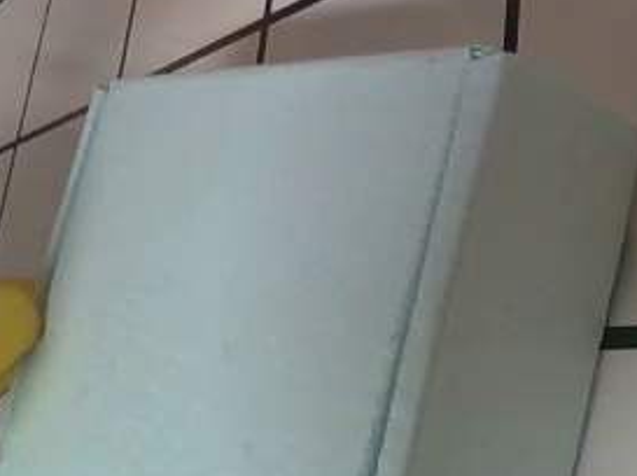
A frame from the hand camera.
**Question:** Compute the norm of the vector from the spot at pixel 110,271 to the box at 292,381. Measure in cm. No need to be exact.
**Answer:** 8

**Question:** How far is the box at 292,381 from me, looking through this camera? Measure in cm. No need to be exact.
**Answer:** 16

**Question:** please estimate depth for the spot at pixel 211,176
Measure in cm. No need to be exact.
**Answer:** 20

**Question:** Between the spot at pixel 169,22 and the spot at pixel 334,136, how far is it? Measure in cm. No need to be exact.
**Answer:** 19

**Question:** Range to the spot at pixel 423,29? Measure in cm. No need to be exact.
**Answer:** 22

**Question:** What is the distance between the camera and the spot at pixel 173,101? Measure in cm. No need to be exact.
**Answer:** 22

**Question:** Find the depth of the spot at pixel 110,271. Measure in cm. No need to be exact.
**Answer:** 22

